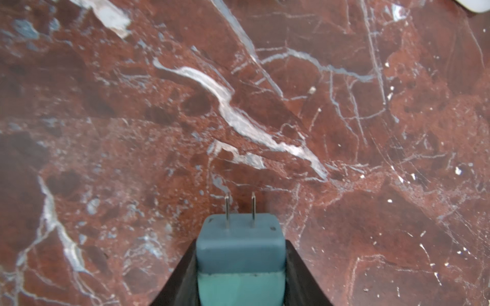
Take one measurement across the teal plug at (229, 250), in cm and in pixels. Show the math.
Real span ≈ 4.0 cm
Opposite edges: (196, 250), (285, 250)
Apparent span = 285 - 196 = 89 px
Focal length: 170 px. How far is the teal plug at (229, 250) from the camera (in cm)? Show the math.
Depth = focal length * real span / apparent span = 170 * 4.0 / 89 = 7.6 cm
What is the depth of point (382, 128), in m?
0.123
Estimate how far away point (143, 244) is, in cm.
10.4
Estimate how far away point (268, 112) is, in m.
0.110
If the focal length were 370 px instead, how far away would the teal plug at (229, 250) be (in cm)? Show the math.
Depth = focal length * real span / apparent span = 370 * 4.0 / 89 = 16.6 cm
